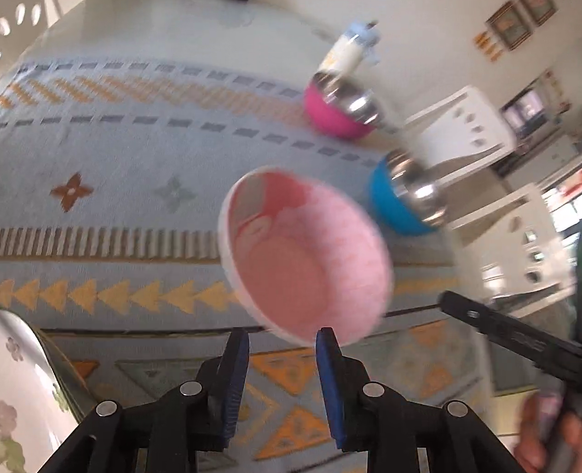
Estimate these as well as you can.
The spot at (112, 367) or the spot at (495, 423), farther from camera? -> The spot at (495, 423)
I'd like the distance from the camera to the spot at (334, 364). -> 9.1 cm
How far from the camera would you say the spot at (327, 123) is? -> 37.0 cm
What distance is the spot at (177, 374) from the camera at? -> 17.9 cm
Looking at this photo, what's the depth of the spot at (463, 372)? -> 32.0 cm
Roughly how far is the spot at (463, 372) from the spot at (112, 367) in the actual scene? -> 42.9 cm
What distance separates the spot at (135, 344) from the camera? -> 17.5 cm
